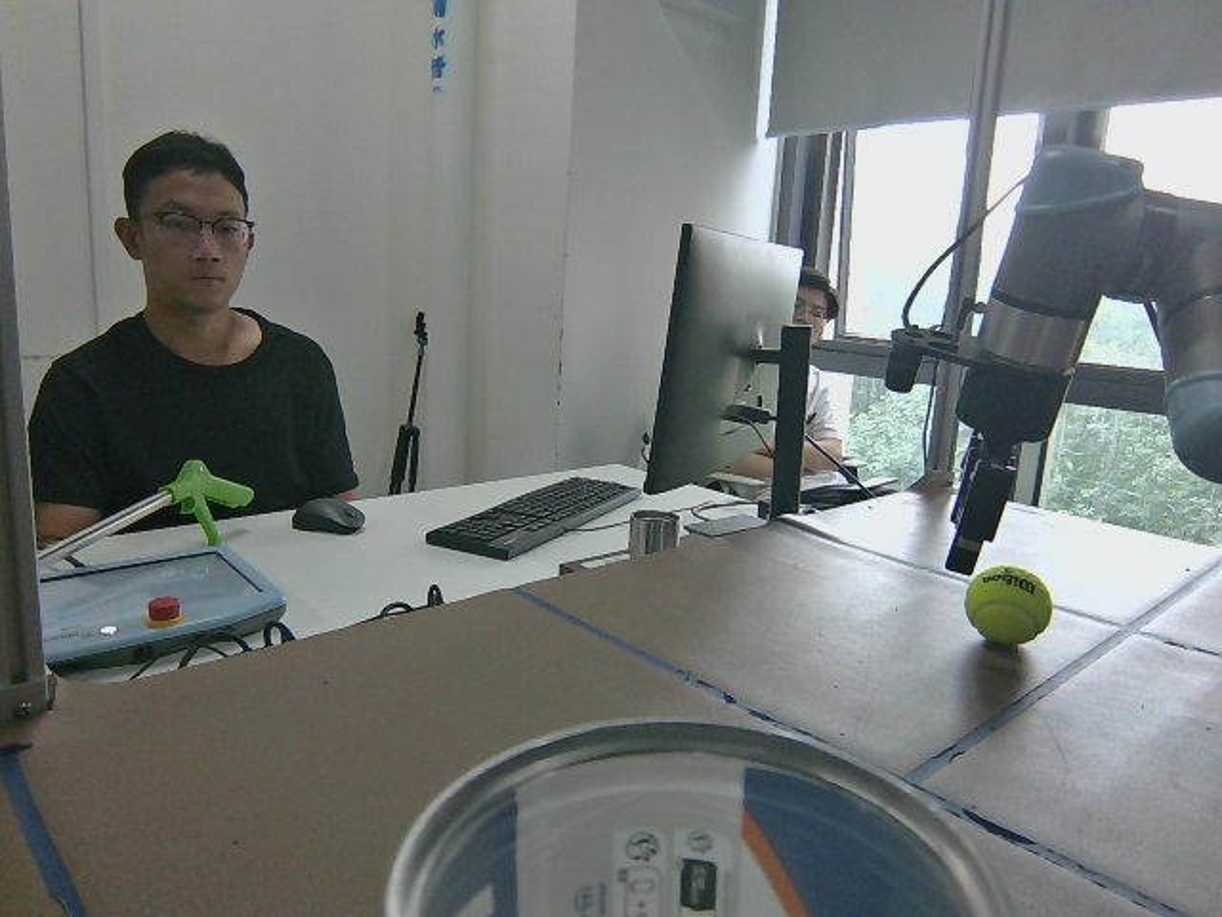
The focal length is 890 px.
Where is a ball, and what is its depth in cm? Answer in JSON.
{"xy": [1007, 602], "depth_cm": 72.6}
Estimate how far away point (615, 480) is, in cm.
165.2
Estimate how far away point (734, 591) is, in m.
0.85
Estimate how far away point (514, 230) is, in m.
2.34
